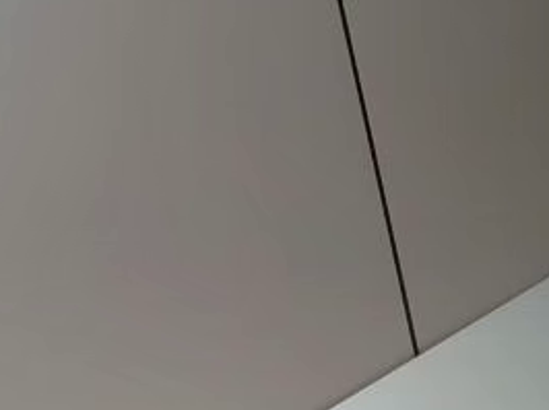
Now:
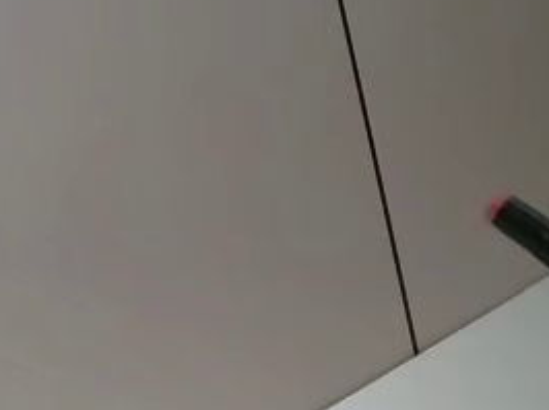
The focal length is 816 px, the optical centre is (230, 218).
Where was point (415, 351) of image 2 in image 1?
[416, 351]
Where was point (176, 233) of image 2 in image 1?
[176, 234]
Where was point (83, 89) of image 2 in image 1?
[83, 90]
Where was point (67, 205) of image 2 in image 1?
[67, 205]
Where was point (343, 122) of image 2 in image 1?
[343, 122]
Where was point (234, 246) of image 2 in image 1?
[234, 246]
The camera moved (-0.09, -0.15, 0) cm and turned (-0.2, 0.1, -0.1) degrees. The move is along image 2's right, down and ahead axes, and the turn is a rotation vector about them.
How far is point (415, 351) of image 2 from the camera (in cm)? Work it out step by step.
In image 1: (416, 351)
Lens distortion: small
With the camera's turn undone = (416, 351) rotated by (0.2, -0.1, 0.1) degrees = (414, 348)
Disparity in y = 348 - 351 = -3 px, too small to triangulate
Depth by eye: about 63.6 cm
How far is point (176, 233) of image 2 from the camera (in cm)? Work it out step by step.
In image 1: (176, 234)
Lens distortion: small
With the camera's turn undone = (176, 234) rotated by (0.2, -0.1, 0.1) degrees = (175, 231)
Disparity in y = 231 - 233 = -2 px, too small to triangulate
Depth by eye: about 52.2 cm
